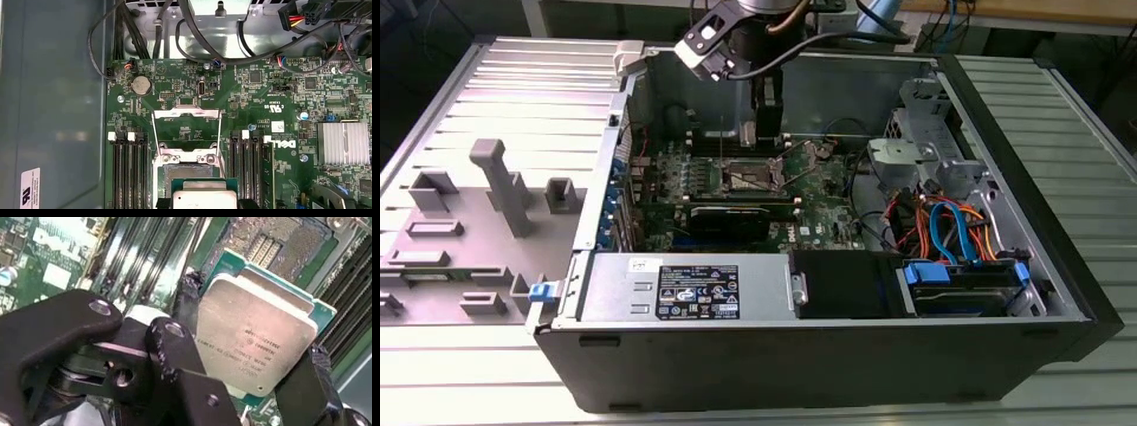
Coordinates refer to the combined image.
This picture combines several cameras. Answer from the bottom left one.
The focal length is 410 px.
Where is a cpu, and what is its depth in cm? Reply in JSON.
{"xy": [256, 345], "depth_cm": 14.7}
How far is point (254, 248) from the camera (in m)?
0.221
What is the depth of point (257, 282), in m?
0.143
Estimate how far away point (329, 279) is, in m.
0.234
